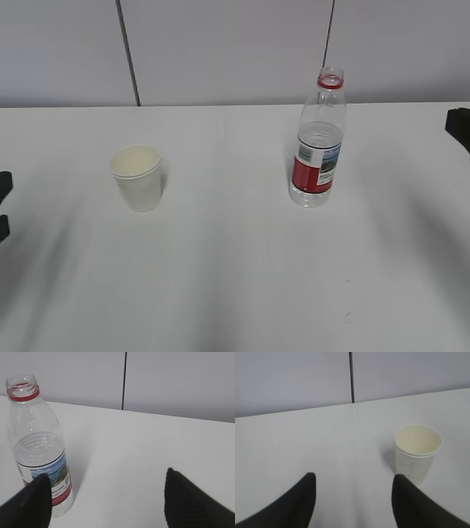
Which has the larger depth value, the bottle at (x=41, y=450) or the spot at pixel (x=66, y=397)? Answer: spot at pixel (x=66, y=397)
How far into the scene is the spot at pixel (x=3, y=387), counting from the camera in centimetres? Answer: 61.4
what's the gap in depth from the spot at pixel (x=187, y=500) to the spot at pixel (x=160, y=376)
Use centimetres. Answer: 42.2
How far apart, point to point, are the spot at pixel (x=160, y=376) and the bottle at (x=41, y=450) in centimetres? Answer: 34.8
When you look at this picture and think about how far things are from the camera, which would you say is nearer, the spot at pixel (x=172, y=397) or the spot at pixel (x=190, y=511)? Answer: spot at pixel (x=190, y=511)
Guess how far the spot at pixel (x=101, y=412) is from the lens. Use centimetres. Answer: 56.9
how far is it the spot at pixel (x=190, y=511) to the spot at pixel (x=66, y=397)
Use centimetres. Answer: 54.9
